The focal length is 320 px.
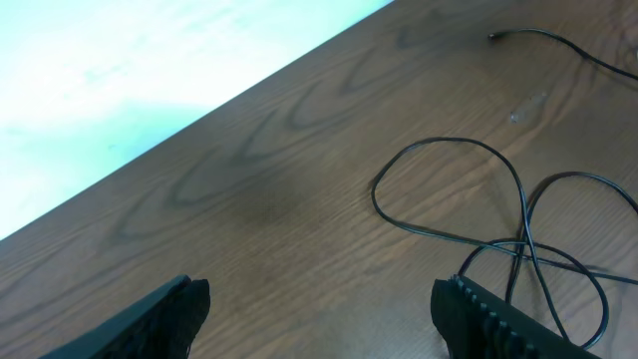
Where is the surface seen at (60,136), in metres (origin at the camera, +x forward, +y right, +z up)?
(0.395, -0.323, 0.055)

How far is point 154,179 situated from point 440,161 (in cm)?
41.4

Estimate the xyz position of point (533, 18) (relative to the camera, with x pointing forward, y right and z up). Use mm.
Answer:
(558, 370, 282)

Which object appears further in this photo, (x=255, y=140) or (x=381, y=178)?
(x=255, y=140)

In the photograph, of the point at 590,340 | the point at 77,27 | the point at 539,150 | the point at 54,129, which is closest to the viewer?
the point at 77,27

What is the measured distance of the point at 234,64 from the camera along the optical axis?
48.1cm

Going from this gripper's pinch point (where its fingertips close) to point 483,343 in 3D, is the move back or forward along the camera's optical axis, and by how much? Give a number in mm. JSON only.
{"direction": "back", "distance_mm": 20}

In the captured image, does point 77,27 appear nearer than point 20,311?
Yes

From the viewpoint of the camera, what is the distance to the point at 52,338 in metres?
0.39

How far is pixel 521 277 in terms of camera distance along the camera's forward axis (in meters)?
0.38

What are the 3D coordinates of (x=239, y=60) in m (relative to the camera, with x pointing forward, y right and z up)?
(0.481, -0.122, 0.179)

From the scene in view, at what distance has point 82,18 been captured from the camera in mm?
324

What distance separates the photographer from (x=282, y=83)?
1.753 ft

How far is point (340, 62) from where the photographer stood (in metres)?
0.55

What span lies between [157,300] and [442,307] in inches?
3.16

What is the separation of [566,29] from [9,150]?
0.82 m

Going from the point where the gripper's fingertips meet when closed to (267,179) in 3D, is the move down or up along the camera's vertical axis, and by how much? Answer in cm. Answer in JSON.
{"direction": "up", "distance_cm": 3.4}

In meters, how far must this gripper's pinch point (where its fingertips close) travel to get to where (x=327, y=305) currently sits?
0.31

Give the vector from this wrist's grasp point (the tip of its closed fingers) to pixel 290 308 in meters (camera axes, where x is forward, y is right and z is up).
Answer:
(0.291, -0.036, -0.119)

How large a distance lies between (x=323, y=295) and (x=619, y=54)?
1.951 ft

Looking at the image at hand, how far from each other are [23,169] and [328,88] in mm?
423

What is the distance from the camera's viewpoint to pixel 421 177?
0.45m

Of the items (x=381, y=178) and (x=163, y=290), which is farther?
(x=381, y=178)

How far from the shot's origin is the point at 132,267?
1.380ft

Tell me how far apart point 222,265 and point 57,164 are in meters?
0.26

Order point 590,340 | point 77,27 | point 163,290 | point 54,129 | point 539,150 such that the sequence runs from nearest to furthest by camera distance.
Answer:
1. point 163,290
2. point 77,27
3. point 590,340
4. point 54,129
5. point 539,150

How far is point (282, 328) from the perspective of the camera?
0.38 meters
